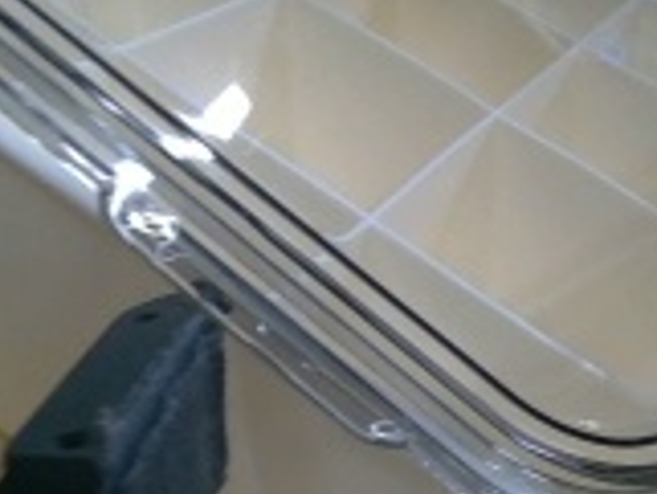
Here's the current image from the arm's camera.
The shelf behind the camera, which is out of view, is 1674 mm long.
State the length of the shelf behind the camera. The shelf behind the camera is 1674 mm long.
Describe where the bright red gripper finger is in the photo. The gripper finger at the lower left is dark grey-green, not bright red.
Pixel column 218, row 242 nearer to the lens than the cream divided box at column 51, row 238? Yes.
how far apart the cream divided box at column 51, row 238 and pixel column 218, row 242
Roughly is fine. 3cm.
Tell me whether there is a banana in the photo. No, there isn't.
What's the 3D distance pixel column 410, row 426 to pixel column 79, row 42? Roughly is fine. 6cm.
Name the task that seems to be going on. Handling a clear divided container
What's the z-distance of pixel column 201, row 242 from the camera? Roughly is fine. 10cm.
